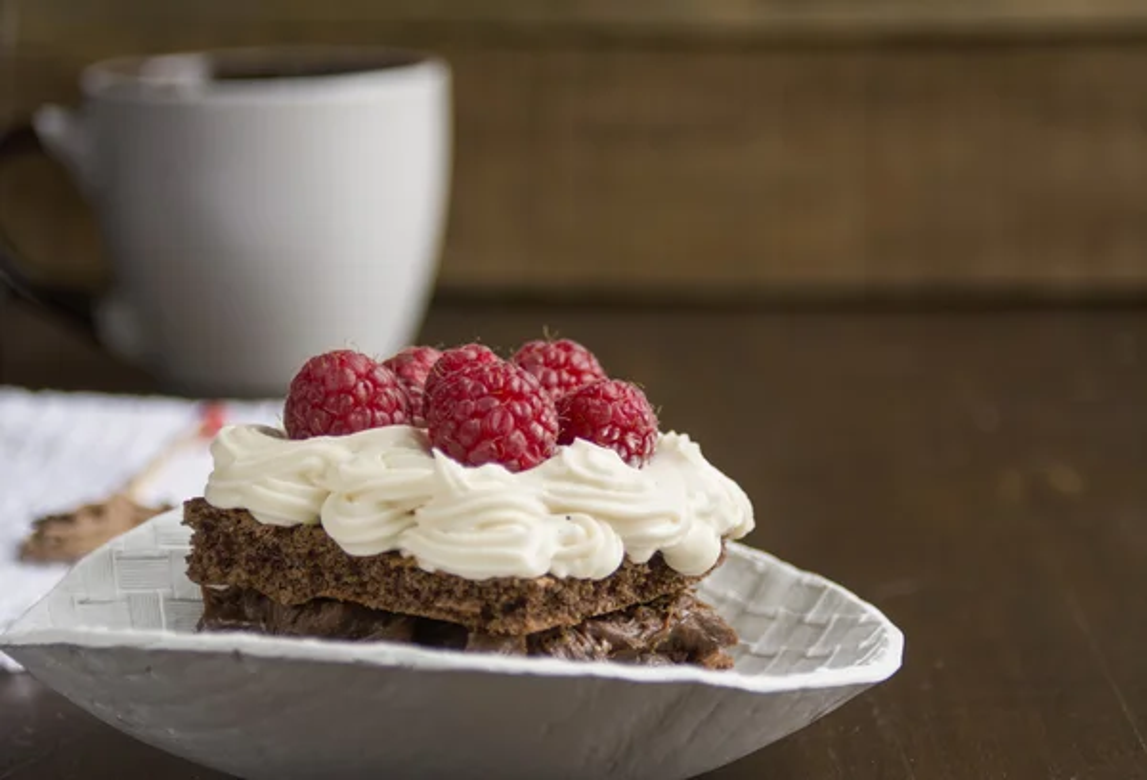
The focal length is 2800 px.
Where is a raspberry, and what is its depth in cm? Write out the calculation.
Location: (492, 417)
Edge pixels: (427, 404), (557, 431)
Size in pixels = sqrt((557 - 427)^2 + (431 - 404)^2) = 133 px
True size ≈ 2.0 cm
Distance from the camera = focal length * true size / size in pixels = 2800 * 2.0 / 133 = 42.1 cm
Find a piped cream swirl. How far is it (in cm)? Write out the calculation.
Location: (484, 501)
Edge pixels: (209, 478), (752, 524)
Size in pixels = sqrt((752 - 209)^2 + (524 - 478)^2) = 545 px
True size ≈ 8.2 cm
Distance from the camera = focal length * true size / size in pixels = 2800 * 8.2 / 545 = 42.1 cm
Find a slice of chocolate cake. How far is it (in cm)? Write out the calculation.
Location: (467, 511)
Edge pixels: (192, 499), (750, 526)
Size in pixels = sqrt((750 - 192)^2 + (526 - 499)^2) = 559 px
True size ≈ 8.5 cm
Distance from the camera = focal length * true size / size in pixels = 2800 * 8.5 / 559 = 42.6 cm
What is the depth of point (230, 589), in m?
0.443
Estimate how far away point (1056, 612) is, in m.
0.531
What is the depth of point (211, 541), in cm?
43.6
